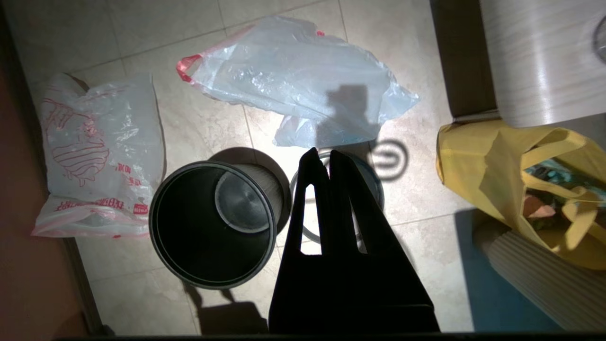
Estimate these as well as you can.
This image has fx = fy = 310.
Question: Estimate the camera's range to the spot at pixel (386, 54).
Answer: Approx. 0.754 m

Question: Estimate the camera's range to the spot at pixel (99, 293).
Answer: Approx. 0.944 m

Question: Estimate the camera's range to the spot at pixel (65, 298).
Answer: Approx. 0.869 m

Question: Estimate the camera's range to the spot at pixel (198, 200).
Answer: Approx. 0.774 m

